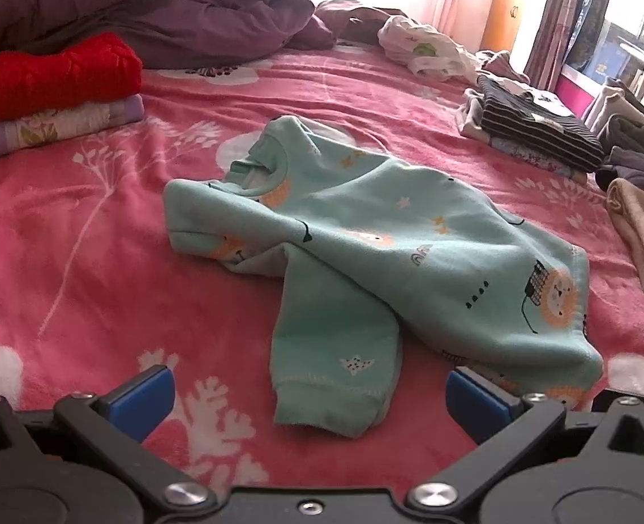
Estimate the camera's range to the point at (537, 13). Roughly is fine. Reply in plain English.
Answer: I'd estimate 1828mm.
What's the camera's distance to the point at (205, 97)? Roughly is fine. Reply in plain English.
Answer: It's about 560mm away.
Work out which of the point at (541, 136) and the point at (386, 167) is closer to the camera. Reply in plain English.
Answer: The point at (386, 167) is closer to the camera.
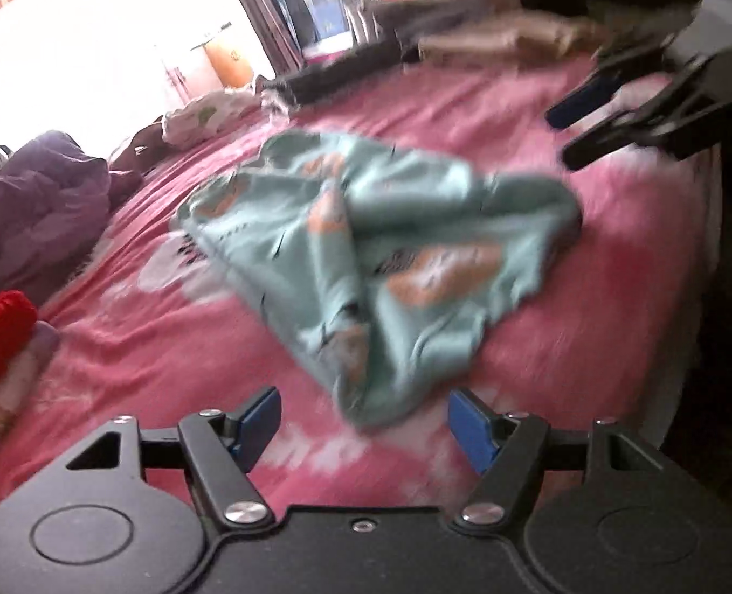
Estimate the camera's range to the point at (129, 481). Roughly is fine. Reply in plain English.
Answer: I'd estimate 61mm.
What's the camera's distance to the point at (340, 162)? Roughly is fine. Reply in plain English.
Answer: It's about 339mm away.
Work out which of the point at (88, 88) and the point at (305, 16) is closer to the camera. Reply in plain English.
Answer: The point at (305, 16) is closer to the camera.
